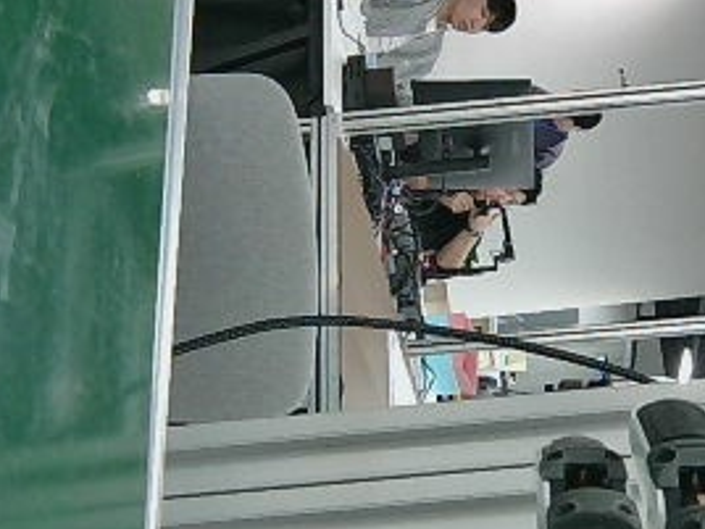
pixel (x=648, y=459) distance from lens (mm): 251
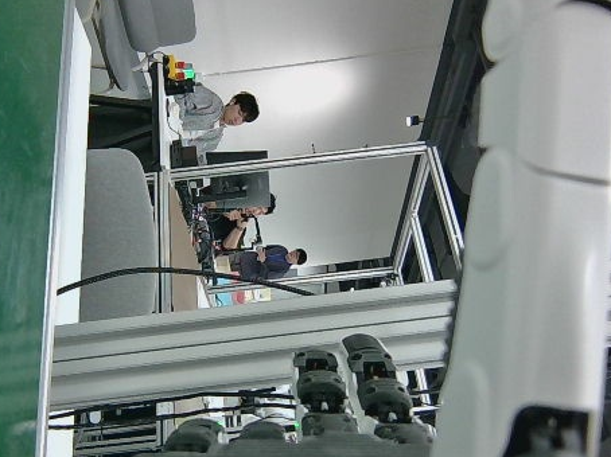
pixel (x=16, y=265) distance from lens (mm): 299
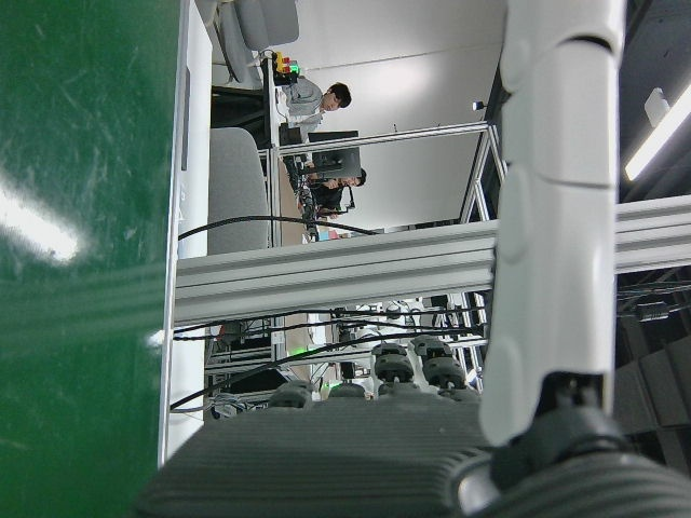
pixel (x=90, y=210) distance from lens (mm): 246
